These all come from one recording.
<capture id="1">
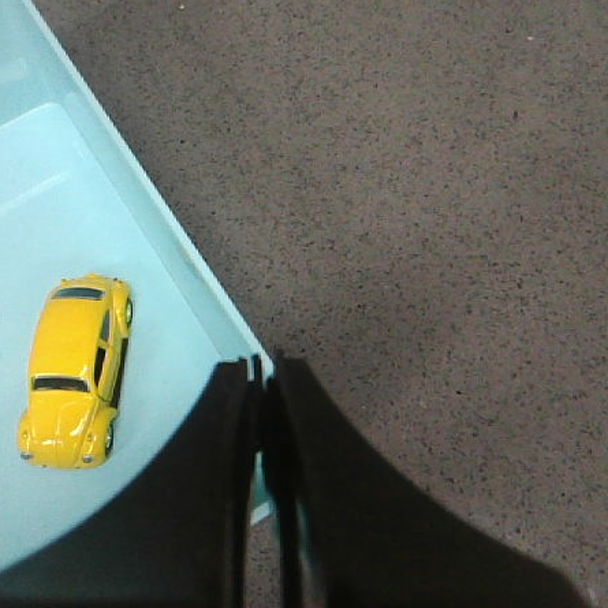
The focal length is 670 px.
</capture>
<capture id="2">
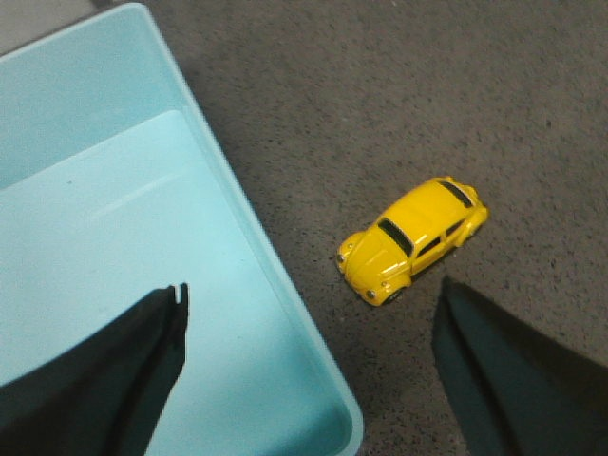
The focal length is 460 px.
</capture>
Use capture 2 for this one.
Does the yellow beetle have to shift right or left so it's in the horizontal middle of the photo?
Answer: Left.
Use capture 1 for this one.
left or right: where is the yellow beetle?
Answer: Left.
